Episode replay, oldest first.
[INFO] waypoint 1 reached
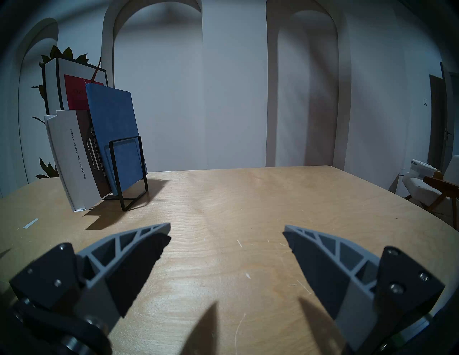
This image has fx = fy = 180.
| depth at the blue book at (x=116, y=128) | 36.1 cm |
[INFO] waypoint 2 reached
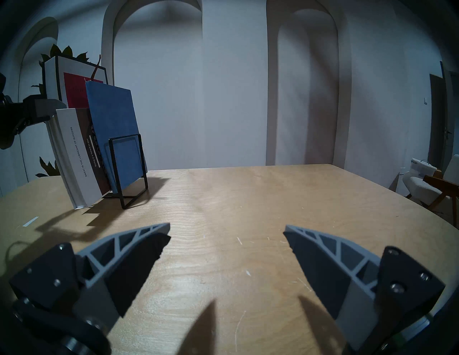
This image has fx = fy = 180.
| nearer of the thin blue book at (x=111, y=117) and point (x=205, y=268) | point (x=205, y=268) |
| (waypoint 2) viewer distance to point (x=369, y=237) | 23.1 cm |
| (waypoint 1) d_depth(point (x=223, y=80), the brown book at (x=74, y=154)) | 101.4 cm |
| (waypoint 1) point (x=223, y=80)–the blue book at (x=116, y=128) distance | 113.9 cm |
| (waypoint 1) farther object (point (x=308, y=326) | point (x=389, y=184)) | point (x=389, y=184) |
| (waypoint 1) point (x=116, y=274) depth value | 6.3 cm |
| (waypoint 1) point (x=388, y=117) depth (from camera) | 147.3 cm |
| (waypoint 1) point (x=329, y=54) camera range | 144.9 cm |
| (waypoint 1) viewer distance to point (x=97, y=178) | 31.2 cm |
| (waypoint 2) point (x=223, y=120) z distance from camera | 136.9 cm |
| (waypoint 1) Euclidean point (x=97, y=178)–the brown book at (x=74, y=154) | 6.3 cm |
